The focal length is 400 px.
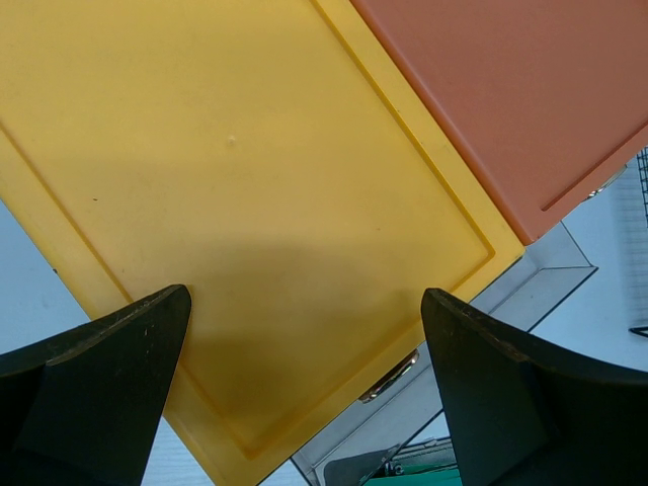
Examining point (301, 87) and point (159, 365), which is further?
point (301, 87)

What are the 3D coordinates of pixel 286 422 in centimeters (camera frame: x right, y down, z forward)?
(-1.3, 6.7, 15.2)

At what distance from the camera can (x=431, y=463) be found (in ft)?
1.279

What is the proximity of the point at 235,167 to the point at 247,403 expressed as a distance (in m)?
0.093

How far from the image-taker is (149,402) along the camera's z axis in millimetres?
116

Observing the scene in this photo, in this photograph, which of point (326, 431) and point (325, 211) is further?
point (326, 431)

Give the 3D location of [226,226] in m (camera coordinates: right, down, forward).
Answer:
(-0.037, -0.009, 0.158)

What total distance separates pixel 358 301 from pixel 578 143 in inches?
5.33

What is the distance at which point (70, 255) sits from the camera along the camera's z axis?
0.144 metres

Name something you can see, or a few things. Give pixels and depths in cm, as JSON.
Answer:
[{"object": "yellow lid", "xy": [243, 182], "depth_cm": 16.1}]

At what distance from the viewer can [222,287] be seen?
0.155 m

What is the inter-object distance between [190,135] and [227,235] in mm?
44

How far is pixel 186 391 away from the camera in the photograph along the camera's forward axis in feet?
0.478

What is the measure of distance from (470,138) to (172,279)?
0.144m

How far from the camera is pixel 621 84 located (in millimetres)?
199

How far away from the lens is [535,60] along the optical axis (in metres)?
0.192

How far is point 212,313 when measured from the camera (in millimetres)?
153
